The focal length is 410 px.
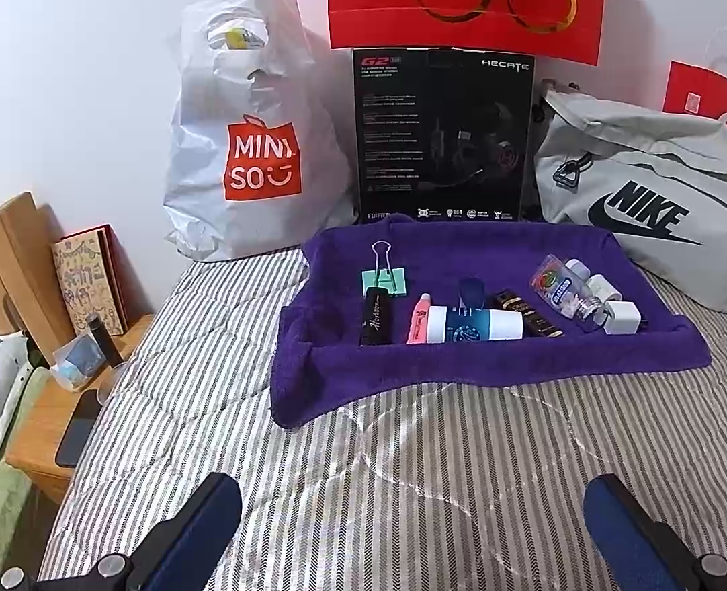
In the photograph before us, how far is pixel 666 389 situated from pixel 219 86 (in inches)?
19.84

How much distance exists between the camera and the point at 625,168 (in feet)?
1.34

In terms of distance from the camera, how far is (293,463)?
26.4 centimetres

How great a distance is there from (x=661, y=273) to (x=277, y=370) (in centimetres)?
43.4

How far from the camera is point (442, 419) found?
0.926 ft

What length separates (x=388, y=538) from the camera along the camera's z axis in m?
0.21

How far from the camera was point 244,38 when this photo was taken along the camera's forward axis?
0.34 m

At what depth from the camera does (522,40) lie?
0.38 meters

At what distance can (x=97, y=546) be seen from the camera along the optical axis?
0.688 feet

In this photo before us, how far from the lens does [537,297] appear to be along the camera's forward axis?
0.38 m

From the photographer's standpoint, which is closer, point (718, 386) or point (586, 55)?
point (718, 386)

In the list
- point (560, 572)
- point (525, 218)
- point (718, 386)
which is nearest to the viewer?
point (560, 572)

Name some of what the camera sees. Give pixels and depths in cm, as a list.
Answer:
- purple towel [486,363]: 29.3 cm
- white-and-teal tube [473,325]: 30.9 cm
- clip [383,277]: 40.4 cm

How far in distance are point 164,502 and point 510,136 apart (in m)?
0.51

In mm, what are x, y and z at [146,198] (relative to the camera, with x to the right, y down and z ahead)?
(-385, -183, 650)

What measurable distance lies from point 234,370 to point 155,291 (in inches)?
20.20

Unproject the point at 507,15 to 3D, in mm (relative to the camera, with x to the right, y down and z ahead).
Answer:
(145, -322, 366)

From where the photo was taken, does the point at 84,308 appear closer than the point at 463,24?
No
